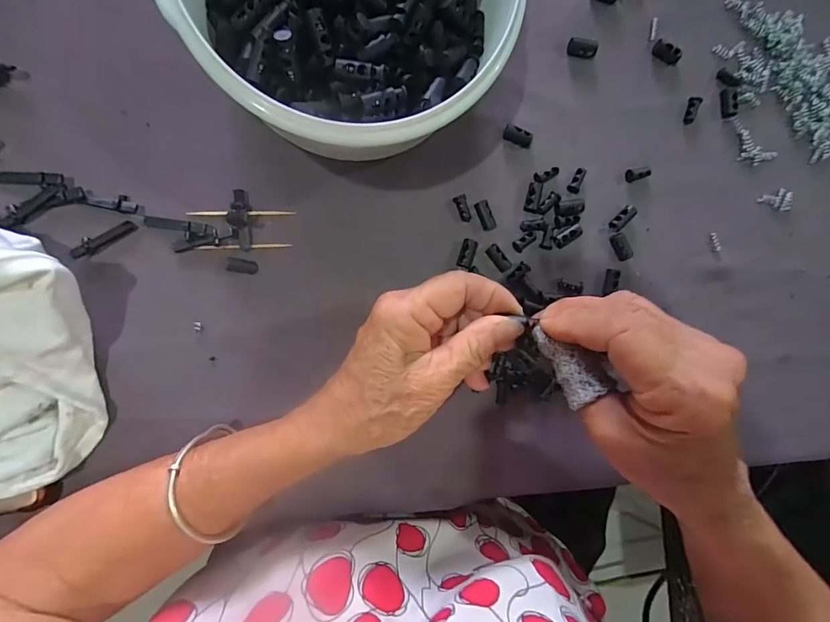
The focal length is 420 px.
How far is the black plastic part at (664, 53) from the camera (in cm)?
28.4
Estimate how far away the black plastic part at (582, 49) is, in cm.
27.6
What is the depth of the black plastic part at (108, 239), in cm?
24.2
